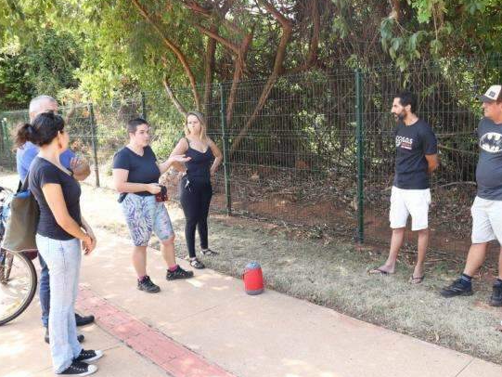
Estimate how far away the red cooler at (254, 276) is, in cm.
480.9
